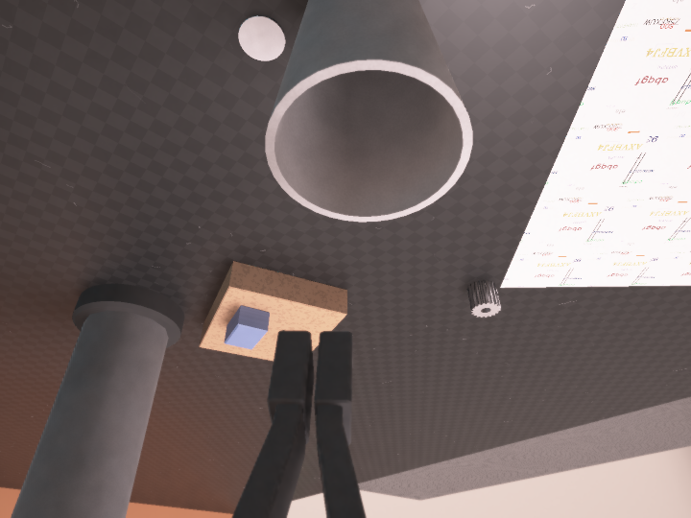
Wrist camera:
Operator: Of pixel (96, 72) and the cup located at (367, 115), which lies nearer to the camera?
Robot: The cup located at (367, 115) is closer to the camera.
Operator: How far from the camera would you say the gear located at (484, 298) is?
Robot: That's 0.382 m.
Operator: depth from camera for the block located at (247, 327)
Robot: 0.367 m, roughly.
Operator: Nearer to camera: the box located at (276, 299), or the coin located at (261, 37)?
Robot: That would be the coin.
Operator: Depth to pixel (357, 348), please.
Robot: The camera is 0.493 m from pixel (357, 348).
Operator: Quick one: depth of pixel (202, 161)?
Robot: Looks like 0.288 m.
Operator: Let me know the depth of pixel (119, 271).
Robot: Around 0.382 m.
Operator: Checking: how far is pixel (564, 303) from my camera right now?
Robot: About 0.421 m.
